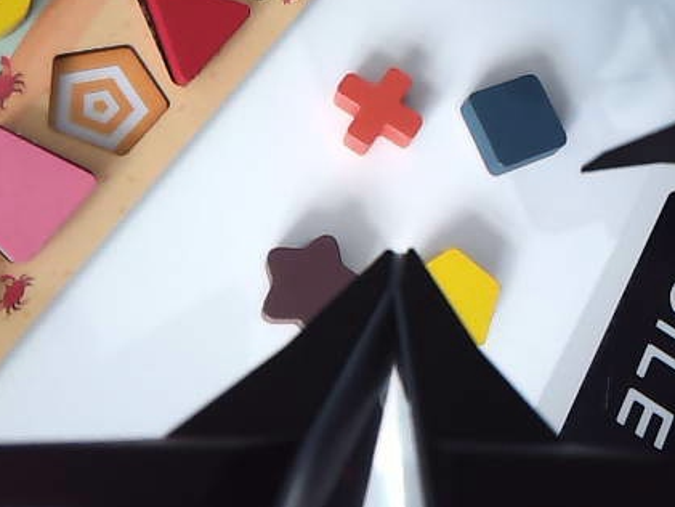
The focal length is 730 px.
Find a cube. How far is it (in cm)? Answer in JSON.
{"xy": [512, 121], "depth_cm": 33.1}
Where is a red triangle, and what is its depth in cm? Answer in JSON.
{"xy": [193, 23], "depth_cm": 29.2}
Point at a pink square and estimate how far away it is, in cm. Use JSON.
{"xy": [10, 193], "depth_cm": 25.6}
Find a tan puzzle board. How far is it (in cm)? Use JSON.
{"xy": [88, 206], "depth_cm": 27.2}
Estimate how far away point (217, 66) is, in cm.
30.1
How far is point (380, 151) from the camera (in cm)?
32.4
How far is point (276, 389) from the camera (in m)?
0.07
